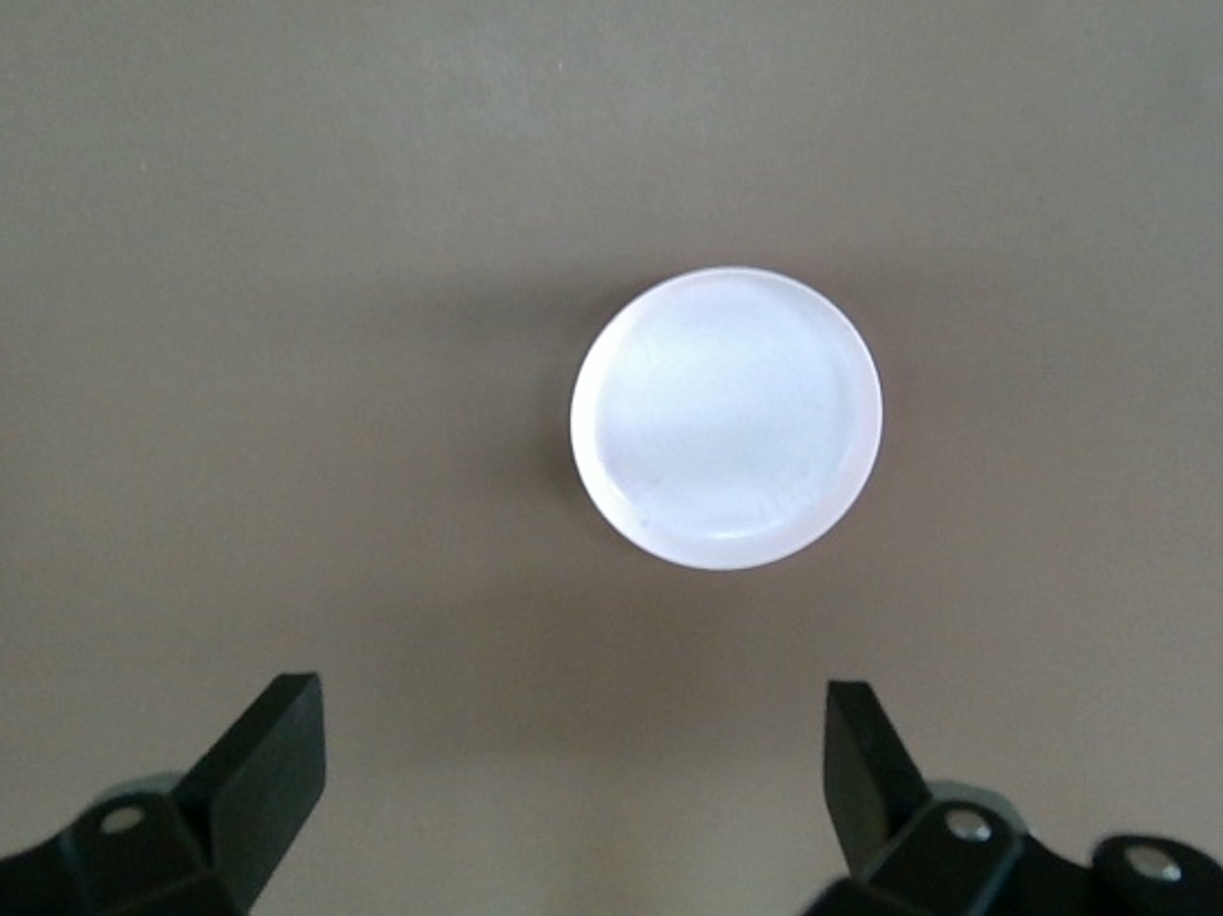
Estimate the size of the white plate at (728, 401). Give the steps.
Actual span ≈ 18.3 cm
Edges: (571, 419), (881, 419)
Span in the image = 881 − 571 = 310 px
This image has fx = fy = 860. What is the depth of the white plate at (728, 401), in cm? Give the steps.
Distance from the camera = focal length × actual span / span in the image = 860 × 18.3 / 310 = 50.8 cm
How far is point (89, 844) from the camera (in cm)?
10.2
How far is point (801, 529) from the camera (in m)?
0.53
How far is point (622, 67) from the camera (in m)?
0.47
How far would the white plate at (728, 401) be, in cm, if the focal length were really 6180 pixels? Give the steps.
Distance from the camera = focal length × actual span / span in the image = 6180 × 18.3 / 310 = 364.8 cm
